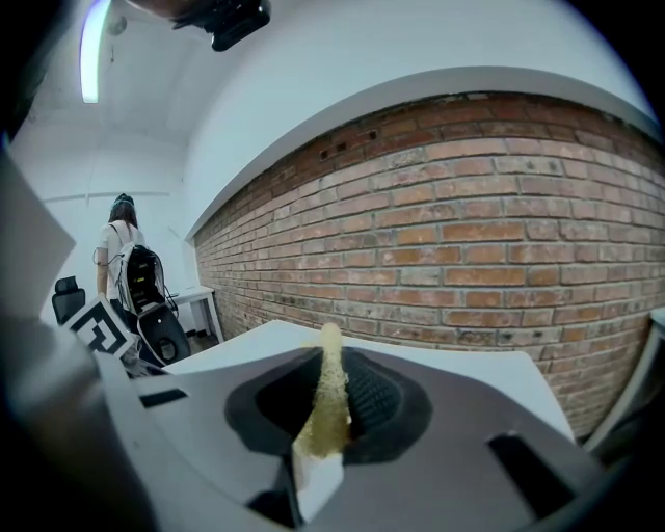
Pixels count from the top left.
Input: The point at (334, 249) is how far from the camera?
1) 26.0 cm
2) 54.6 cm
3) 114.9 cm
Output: 2
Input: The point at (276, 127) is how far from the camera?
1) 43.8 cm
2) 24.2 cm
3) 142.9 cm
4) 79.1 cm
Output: 1
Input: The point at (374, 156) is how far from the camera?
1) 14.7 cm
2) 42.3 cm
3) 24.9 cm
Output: 2
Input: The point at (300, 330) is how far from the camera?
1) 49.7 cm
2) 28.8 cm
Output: 1
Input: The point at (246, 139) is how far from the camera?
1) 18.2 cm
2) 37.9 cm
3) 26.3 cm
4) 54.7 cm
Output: 4
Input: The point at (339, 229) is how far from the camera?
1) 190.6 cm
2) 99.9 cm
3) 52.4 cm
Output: 3
